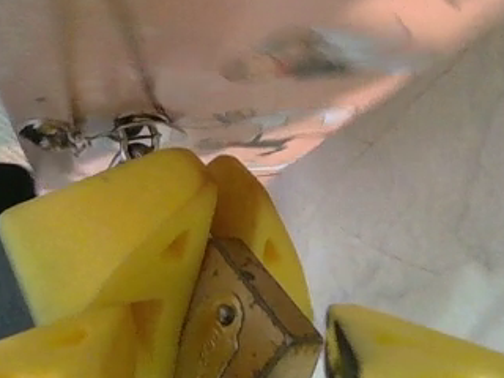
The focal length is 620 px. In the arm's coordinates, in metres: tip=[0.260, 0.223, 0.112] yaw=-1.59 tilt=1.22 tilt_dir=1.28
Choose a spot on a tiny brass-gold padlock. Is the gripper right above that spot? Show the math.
Tiny brass-gold padlock: pixel (241, 352)
Going straight down, the gripper lands at: (267, 327)
Offset right in the image ≈ -0.003 m
Offset up in the image ≈ -0.005 m
Image right, in the arm's axes = (cos(yaw), sin(yaw)) = (cos(-1.59), sin(-1.59)) = (-0.019, -1.000)
Image up, in the arm's axes = (-sin(yaw), cos(yaw)) = (1.000, -0.019)
Move = offset right * image right + offset up * image up = -0.003 * (-0.019, -1.000) + (-0.005) * (1.000, -0.019) = (-0.005, 0.003) m
Target = tip + move = (0.260, 0.223) + (-0.005, 0.003) = (0.255, 0.226) m
Distance to move = sqrt((-0.005)^2 + 0.003^2) = 0.006 m
Lined up (within 0.02 m)? 0.006 < 0.02, so yes
